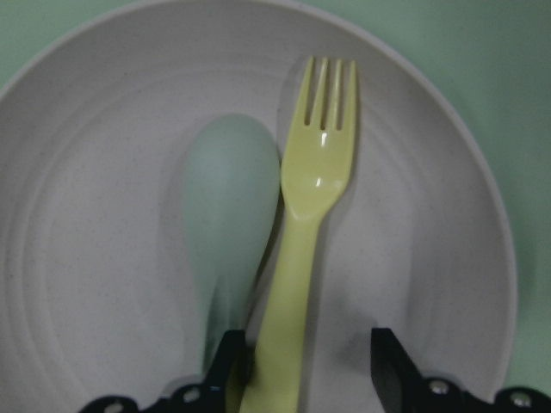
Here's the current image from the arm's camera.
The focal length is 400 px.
The z-distance from the camera to the spot at pixel 66,212 is 159 mm.
The scene depth at the spot at pixel 538,92 is 150 mm.
The scene depth at the spot at pixel 519,353 is 149 mm.
The spot at pixel 71,43 and the spot at pixel 66,212 are 64 mm apart.
Seen from the camera, the spot at pixel 71,43 lies at a depth of 134 mm.
